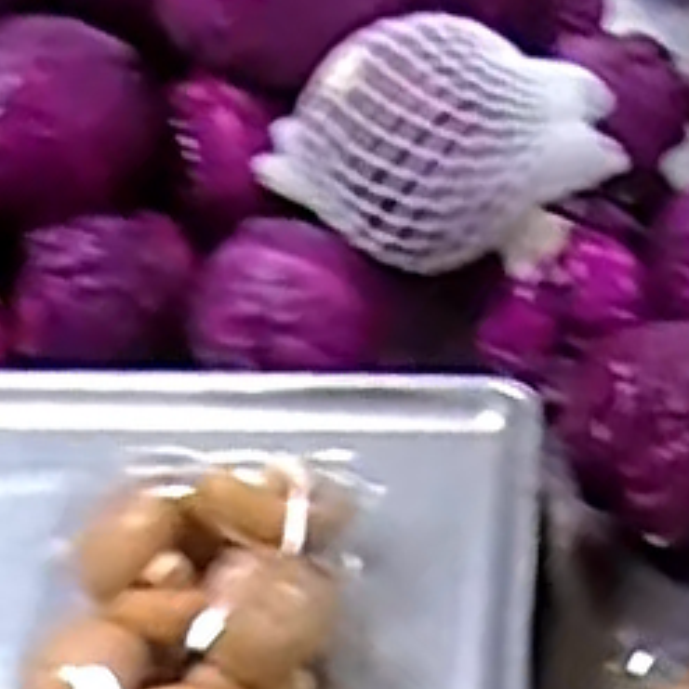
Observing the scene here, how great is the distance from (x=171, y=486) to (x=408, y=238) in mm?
256

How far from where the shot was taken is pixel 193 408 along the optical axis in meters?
0.76

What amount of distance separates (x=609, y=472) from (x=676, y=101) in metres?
0.35

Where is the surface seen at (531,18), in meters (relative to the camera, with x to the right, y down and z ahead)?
(0.126, -0.221, 1.093)

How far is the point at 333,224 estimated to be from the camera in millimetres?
884

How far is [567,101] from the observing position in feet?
2.66

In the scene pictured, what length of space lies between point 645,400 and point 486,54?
0.21m

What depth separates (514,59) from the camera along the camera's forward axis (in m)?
0.84

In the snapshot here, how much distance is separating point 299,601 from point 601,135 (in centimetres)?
32.5

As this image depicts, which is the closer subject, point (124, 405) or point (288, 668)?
point (288, 668)

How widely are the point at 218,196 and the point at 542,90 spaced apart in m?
0.23

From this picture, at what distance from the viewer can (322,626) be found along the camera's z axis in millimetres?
614

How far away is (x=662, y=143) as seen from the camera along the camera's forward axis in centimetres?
105.4

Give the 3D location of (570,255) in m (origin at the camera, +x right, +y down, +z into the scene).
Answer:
(0.120, -0.048, 0.858)

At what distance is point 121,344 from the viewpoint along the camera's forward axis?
881 millimetres

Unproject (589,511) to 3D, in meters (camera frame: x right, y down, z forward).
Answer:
(0.127, 0.087, 0.834)

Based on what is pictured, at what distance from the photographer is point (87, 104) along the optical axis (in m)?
0.86

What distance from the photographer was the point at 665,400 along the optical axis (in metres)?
0.75

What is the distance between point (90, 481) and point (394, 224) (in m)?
0.22
